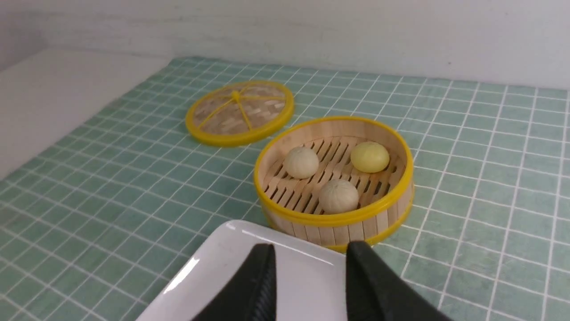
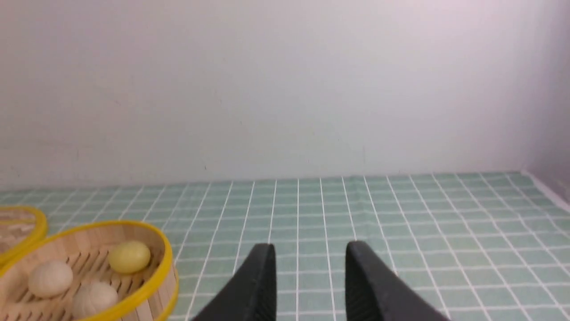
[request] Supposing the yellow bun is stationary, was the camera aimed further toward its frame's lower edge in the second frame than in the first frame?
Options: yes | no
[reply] no
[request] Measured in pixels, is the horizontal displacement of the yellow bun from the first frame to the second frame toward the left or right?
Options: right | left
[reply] left
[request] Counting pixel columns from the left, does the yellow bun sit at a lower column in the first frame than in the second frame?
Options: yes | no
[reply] no
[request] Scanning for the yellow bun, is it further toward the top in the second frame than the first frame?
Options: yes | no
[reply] no
